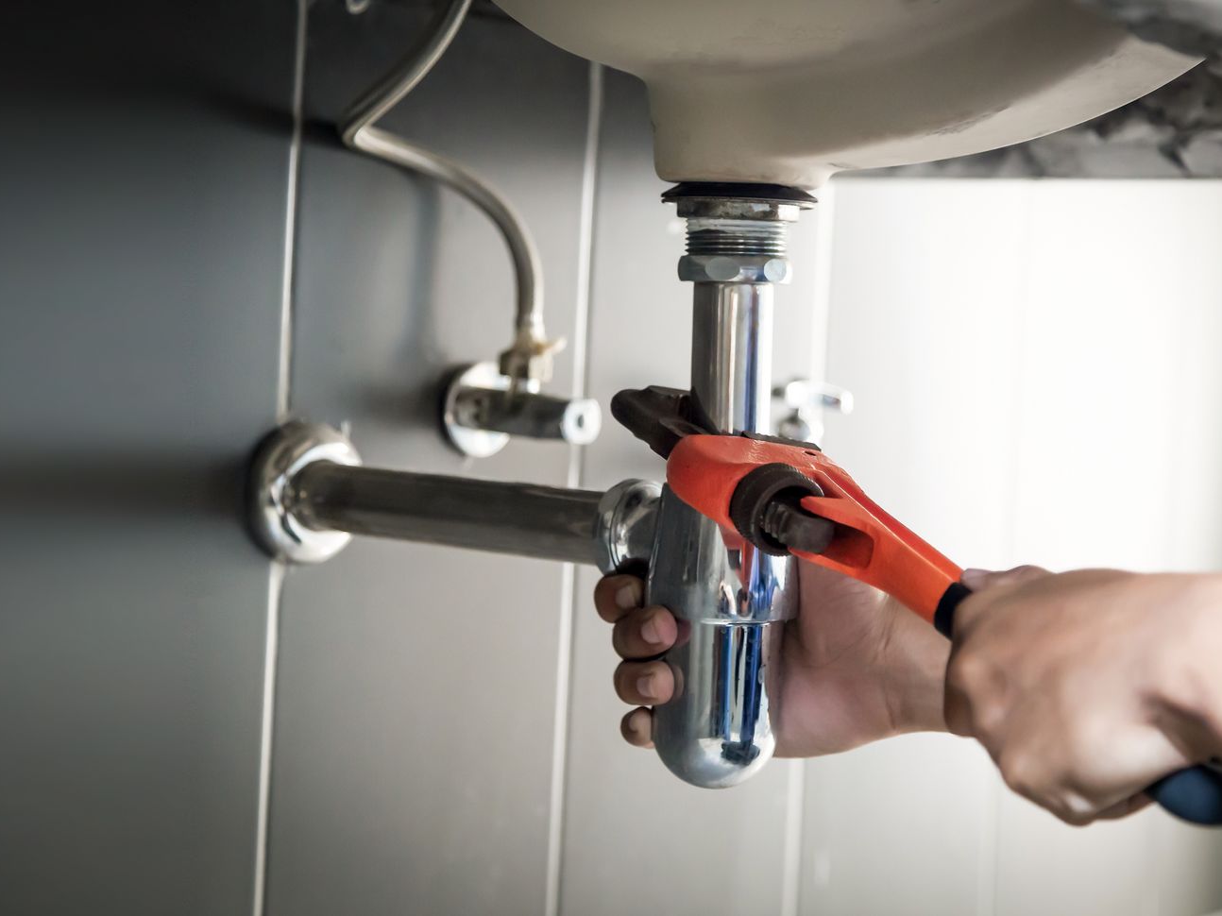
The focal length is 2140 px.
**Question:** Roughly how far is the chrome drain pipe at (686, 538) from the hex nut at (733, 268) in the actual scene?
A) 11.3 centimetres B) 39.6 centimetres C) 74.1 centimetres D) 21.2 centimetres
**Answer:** A

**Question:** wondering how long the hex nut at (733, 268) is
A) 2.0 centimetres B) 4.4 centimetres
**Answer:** B

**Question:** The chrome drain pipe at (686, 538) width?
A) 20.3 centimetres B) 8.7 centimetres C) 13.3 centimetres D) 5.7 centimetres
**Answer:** D

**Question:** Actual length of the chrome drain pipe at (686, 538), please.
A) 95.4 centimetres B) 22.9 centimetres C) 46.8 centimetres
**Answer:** B

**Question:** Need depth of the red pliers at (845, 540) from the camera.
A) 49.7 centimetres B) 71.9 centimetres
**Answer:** B

